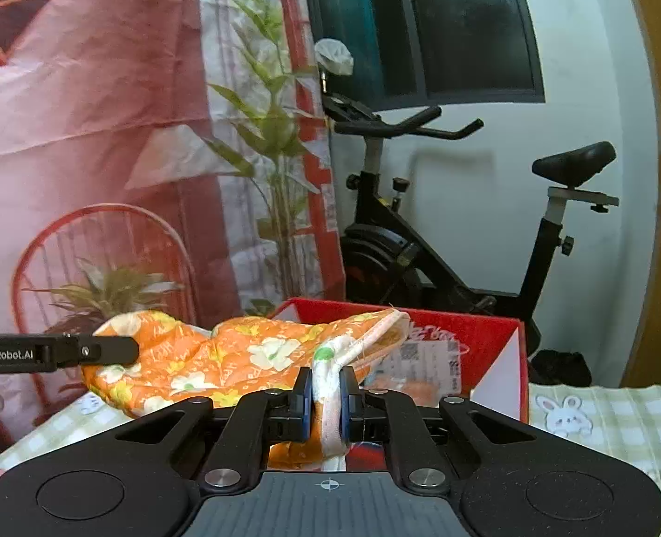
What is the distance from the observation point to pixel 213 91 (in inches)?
28.06

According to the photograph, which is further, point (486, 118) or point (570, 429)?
point (486, 118)

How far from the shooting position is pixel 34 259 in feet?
1.511

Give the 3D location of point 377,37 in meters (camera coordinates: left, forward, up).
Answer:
(-0.224, 1.374, 1.100)

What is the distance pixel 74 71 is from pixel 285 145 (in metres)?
0.586

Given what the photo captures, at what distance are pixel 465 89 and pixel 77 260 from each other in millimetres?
1396

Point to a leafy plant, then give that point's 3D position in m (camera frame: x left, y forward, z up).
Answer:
(268, 163), at (0.162, 0.873, 0.276)

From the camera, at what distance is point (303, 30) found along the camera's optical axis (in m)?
0.880

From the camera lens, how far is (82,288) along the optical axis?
1.792ft

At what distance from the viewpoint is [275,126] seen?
2.856 ft

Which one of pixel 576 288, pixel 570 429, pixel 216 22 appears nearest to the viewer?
pixel 570 429

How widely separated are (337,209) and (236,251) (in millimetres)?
529

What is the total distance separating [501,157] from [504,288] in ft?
1.563

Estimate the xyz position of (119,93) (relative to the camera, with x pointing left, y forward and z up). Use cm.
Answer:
(42.1, 54.4, 36.4)

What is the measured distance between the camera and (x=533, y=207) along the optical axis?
104.7 centimetres

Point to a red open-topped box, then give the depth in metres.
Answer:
(495, 341), 0.371 metres

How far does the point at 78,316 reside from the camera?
1.778 feet

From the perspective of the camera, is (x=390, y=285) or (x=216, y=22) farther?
(x=390, y=285)

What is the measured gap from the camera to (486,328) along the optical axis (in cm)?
37.2
